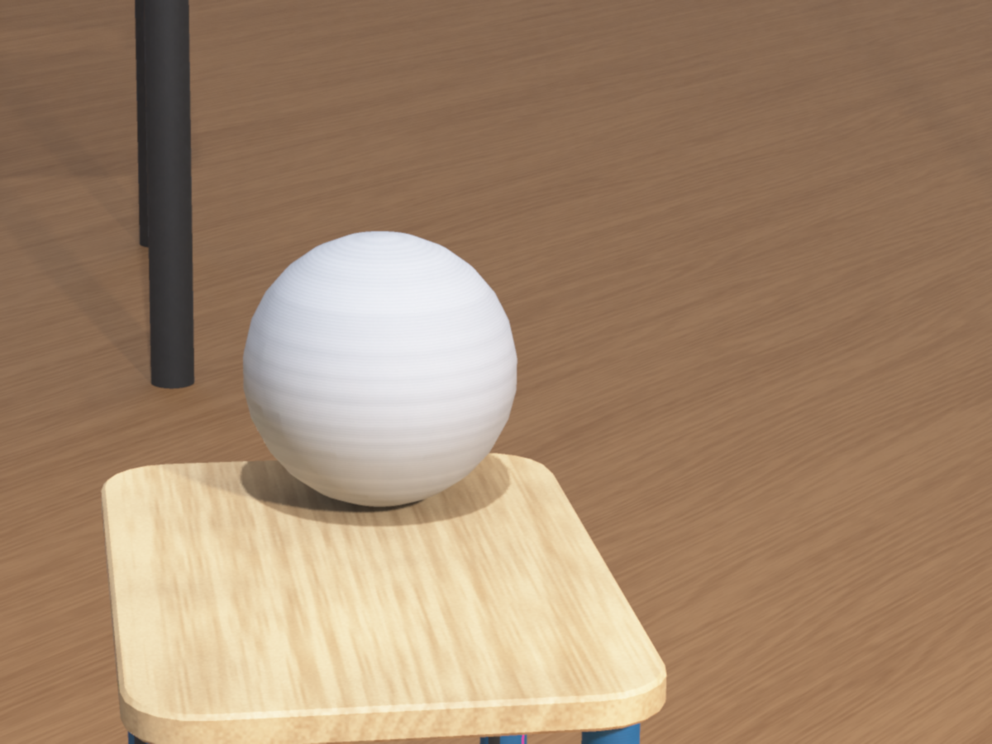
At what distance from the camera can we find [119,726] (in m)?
1.267

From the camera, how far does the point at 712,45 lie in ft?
10.120

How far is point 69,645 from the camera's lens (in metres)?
1.360

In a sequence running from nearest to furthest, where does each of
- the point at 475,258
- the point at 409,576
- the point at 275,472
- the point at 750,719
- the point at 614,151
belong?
the point at 409,576
the point at 275,472
the point at 750,719
the point at 475,258
the point at 614,151

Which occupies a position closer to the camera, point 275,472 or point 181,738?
point 181,738

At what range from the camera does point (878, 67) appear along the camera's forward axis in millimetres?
2970

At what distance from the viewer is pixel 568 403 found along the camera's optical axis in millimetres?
1764

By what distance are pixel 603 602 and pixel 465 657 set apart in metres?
0.045

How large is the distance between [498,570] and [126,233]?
158.3cm

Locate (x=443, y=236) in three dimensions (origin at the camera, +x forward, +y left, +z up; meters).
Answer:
(2.193, 0.041, 0.107)

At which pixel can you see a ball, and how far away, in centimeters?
(379, 369), 64.2 centimeters

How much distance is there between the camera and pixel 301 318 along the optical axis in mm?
650

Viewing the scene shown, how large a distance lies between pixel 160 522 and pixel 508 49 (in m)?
2.409

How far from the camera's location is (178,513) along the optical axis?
26.46 inches

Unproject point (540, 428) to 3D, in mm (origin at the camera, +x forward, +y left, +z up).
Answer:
(1712, -27, -35)

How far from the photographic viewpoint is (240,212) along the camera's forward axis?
226.1 cm

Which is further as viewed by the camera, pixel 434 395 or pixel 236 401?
pixel 236 401

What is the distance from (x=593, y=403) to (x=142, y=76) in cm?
53.4
